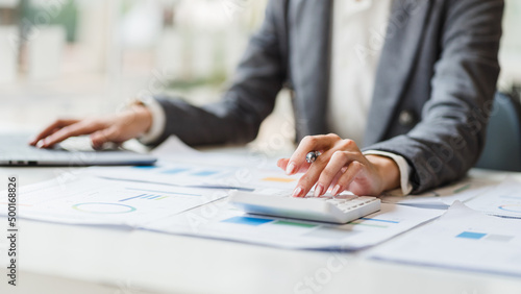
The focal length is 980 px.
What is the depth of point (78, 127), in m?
1.34
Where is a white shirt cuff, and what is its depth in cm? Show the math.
Location: (402, 171)
Edges: (377, 150), (410, 192)
Size in pixels = √((410 − 377)² + (192 − 150)²) = 53 px
True size ≈ 6.1 cm
Depth = focal length × true size / size in pixels = 980 × 6.1 / 53 = 112.8 cm
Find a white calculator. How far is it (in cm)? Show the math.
Location: (306, 206)
Edges: (229, 201), (379, 209)
Size in pixels = √((379 − 229)² + (209 − 201)²) = 150 px
True size ≈ 14.5 cm
Depth = focal length × true size / size in pixels = 980 × 14.5 / 150 = 94.7 cm
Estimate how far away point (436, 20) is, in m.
1.39
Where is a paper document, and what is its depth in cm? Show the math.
Location: (293, 228)
Edges: (145, 226), (437, 216)
Size in pixels = √((437 − 145)² + (226 − 216)²) = 292 px
True size ≈ 27.4 cm
Depth = focal length × true size / size in pixels = 980 × 27.4 / 292 = 92.0 cm
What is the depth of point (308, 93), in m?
1.57
